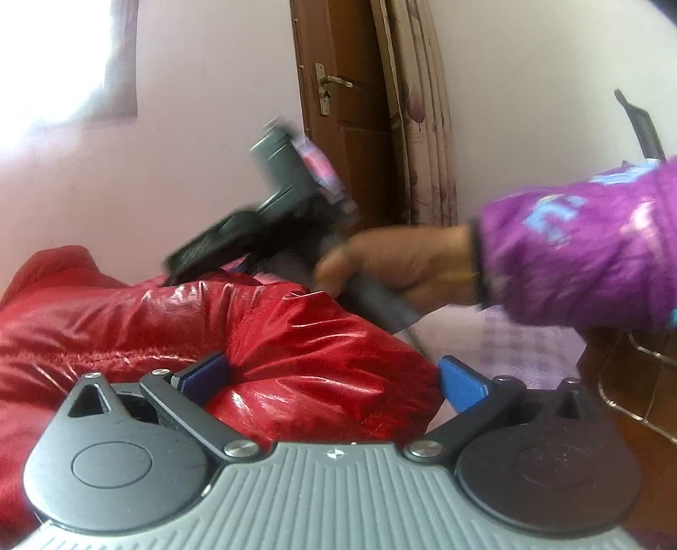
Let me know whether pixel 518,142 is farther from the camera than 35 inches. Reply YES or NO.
YES.
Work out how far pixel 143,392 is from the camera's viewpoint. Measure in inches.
3.3 inches or so.
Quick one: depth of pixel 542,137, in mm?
It's about 1109 millimetres away.
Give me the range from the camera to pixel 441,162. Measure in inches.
It's about 48.3 inches away.
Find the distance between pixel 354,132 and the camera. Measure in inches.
The camera is 38.9 inches from pixel 354,132.
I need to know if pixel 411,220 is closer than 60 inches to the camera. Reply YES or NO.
YES.
